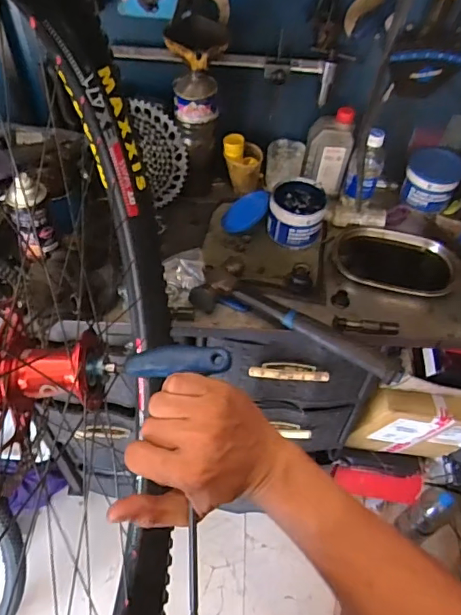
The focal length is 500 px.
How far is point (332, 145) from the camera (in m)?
0.925
